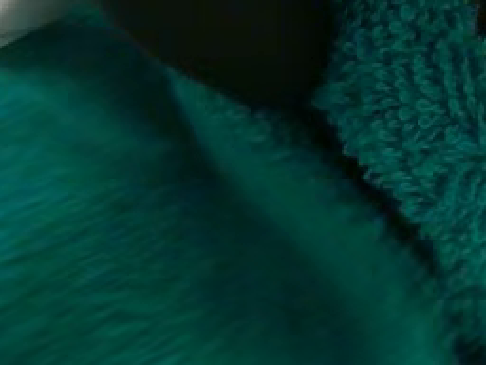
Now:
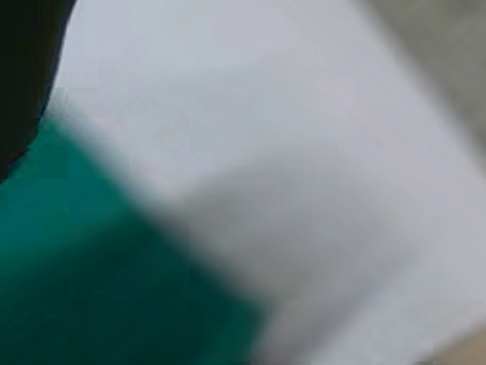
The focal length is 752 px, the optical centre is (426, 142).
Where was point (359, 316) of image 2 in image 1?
out of view
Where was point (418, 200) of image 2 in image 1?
out of view
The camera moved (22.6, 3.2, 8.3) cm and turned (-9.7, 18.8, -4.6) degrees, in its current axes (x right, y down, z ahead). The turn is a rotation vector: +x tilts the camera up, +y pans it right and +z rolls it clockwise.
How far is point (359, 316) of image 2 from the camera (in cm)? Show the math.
Match in image 1: out of view, so can't triangulate
Depth ≈ 37.1 cm
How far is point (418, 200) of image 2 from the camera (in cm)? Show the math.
Match in image 1: out of view, so can't triangulate
Depth ≈ 49.1 cm
